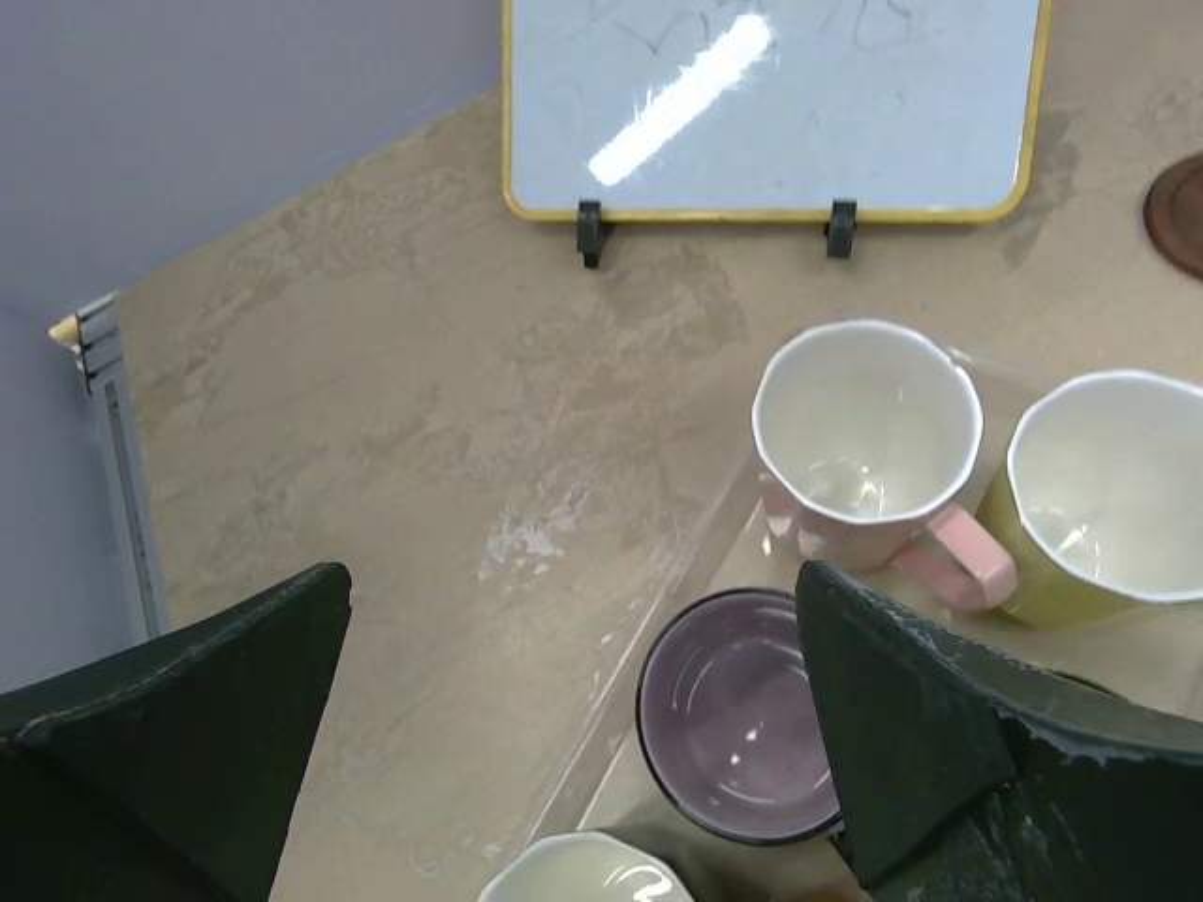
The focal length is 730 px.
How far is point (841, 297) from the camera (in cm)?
41.9
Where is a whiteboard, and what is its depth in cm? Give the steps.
Position in the image: (649, 108)
Endpoints: (504, 110), (1034, 110)
Size in pixels = 1034 - 504 = 530 px
Actual size ≈ 29.7 cm
Depth = focal length × actual size / size in pixels = 730 × 29.7 / 530 = 40.9 cm
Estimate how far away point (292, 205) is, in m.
0.55
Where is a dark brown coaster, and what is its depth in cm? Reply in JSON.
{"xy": [1171, 186], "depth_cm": 39.4}
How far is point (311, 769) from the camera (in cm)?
38.0
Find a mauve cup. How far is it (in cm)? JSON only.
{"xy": [724, 705], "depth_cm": 29.7}
